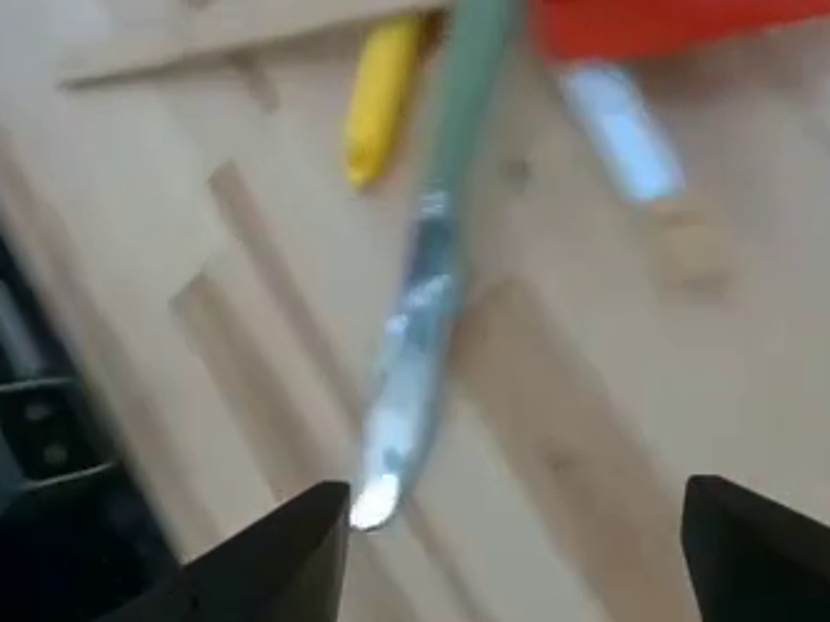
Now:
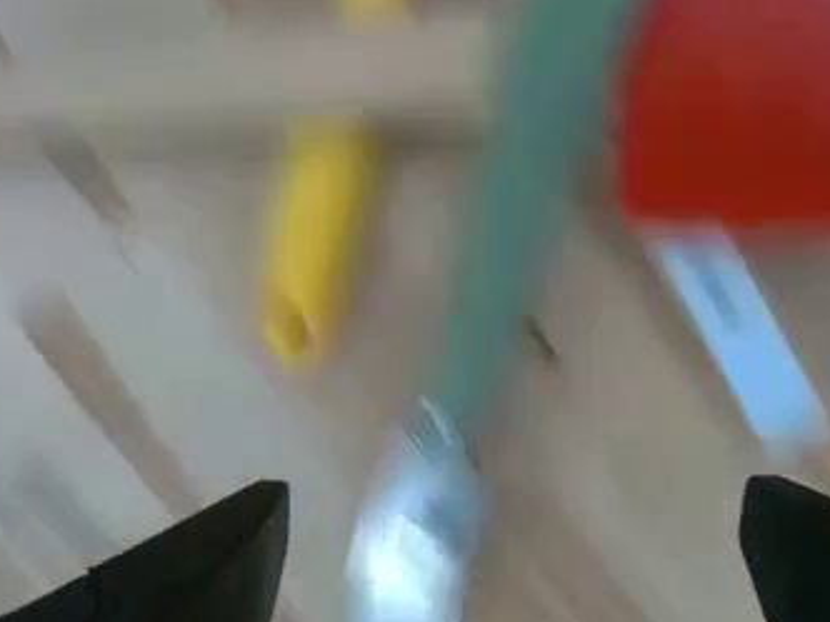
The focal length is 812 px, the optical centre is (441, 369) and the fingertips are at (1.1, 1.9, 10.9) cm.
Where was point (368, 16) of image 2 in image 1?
out of view
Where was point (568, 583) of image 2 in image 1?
[530, 343]
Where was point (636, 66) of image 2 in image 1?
out of view
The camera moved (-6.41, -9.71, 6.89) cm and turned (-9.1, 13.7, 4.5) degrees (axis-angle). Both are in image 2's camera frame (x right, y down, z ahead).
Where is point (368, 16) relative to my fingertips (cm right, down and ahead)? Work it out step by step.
In image 1: out of view, so can't triangulate
Depth by eye ≈ 14.1 cm
Right of the camera = (x − centre x) × depth ÷ focal length = (368 − 441) × 14.1 ÷ 812 = -1.3 cm
Down from the camera = (y − centre y) × depth ÷ focal length = (16 − 369) × 14.1 ÷ 812 = -6.1 cm
From the fingertips = (right, down, depth) − fingertips = (-1.3, -6.1, 14.1) − (1.1, 1.9, 10.9) = (-2.4, -8.0, 3.2) cm
If I closed now, would that point be between the fingertips? no
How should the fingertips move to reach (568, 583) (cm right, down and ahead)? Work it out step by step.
In image 1: (530, 343)
Lens distortion: small
With the camera's turn undone = (530, 343) rotated by (9.1, -13.7, -4.5) degrees = (327, 212)
Disparity in y = 212 − 583 = -371 px
Pixels from centre = 212 − 369 = -157 px
Depth = (focal length × move down − pixels from centre × move ahead) ÷ disparity = (812 × (-9.71) − (-157) × 6.89) ÷ (-371) = (-7884.52 − (-1081.73)) ÷ (-371) = -6802.79 ÷ (-371) = 18.3 cm
Right of the camera = (x − centre x) × depth ÷ focal length = (568 − 441) × 18.3 ÷ 812 = 2.9 cm
Down from the camera = (y − centre y) × depth ÷ focal length = (583 − 369) × 18.3 ÷ 812 = 4.8 cm
From the fingertips = (right, down, depth) − fingertips = (2.9, 4.8, 18.3) − (1.1, 1.9, 10.9) = (1.8, 2.9, 7.4) cm
If I closed now, would that point be between the fingertips? no
